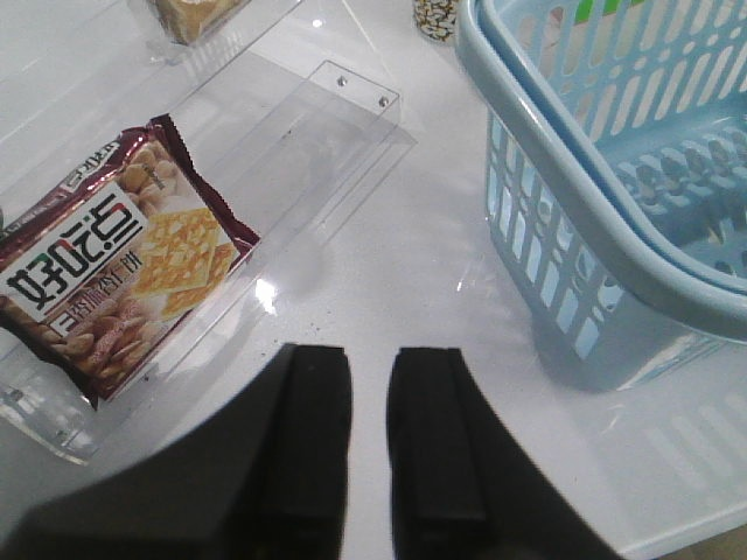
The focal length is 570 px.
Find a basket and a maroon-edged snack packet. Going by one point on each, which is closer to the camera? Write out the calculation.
Basket: pixel (615, 99), depth ≈ 40.6 cm
Maroon-edged snack packet: pixel (131, 242), depth ≈ 33.4 cm
Compare the depths: 33.4 < 40.6
Answer: maroon-edged snack packet
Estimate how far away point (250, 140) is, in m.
0.49
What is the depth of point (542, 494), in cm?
7.6
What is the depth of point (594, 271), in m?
0.28
